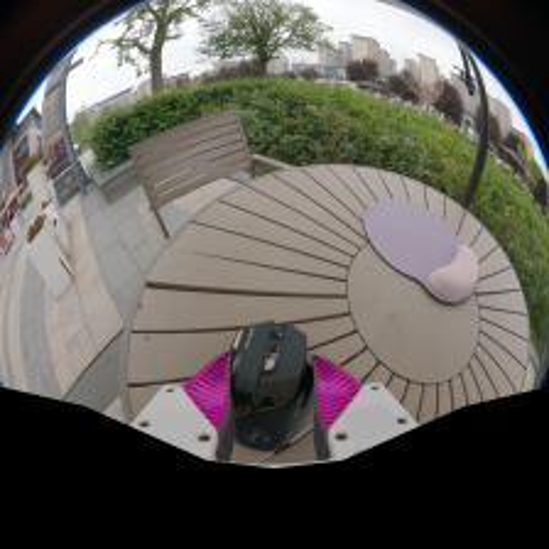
estimated depth of the spot at (170, 398) ... 83 mm
the spot at (126, 381) z distance from camera ... 183 mm
the spot at (410, 405) or the spot at (422, 126) nearer camera ... the spot at (410, 405)
